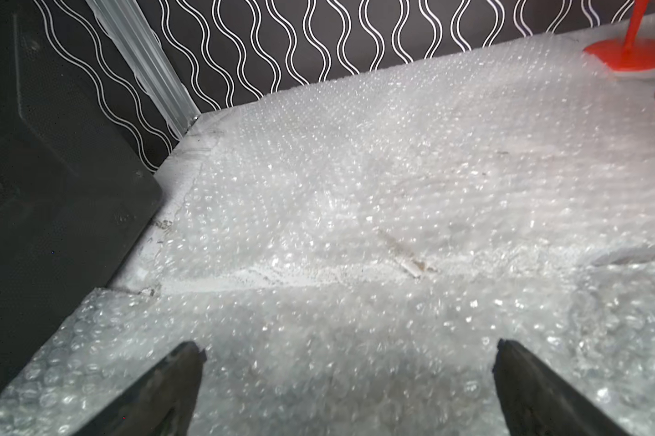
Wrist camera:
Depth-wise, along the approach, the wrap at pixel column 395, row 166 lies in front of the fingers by 19.0 cm.
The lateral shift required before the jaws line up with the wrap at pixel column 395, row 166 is 3.7 cm right.
